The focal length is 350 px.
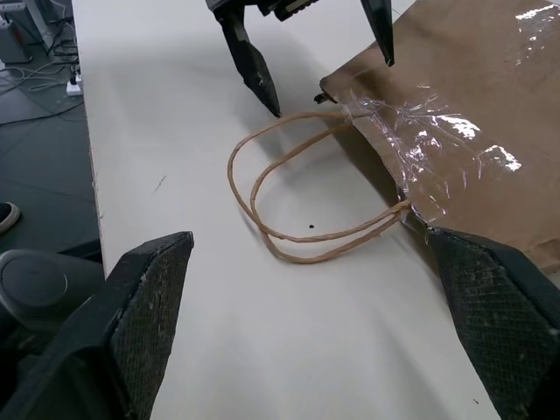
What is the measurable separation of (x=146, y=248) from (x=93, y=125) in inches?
9.26

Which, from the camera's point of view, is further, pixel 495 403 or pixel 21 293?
pixel 21 293

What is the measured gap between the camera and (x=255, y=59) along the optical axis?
0.739 ft

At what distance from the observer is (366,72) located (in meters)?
0.232

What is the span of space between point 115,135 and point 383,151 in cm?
19.9

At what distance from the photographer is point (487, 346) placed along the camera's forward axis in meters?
0.074

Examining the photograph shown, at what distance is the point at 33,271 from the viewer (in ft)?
1.140

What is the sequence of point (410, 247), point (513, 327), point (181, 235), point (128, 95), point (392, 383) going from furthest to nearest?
point (128, 95)
point (410, 247)
point (392, 383)
point (181, 235)
point (513, 327)

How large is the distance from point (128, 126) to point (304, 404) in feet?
0.767

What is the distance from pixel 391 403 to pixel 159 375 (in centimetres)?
11.6

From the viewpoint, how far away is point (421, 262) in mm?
192

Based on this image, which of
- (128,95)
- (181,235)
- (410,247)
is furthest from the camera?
(128,95)

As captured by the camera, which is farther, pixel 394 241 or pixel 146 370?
pixel 394 241

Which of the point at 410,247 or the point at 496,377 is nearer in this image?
the point at 496,377

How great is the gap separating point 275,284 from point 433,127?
130mm

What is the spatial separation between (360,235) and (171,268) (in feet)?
0.458

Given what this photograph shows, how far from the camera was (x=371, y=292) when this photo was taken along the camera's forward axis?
18.3cm

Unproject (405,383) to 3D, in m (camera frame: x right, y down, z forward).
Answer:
(0.059, 0.079, 0.155)

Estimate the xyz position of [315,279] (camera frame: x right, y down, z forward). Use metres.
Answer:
(0.022, 0.038, 0.188)

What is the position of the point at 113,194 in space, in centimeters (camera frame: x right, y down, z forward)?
(-10.8, -1.0, 22.9)

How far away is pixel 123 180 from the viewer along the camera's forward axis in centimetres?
23.6

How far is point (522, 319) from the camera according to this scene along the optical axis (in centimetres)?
6.4

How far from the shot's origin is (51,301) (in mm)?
340
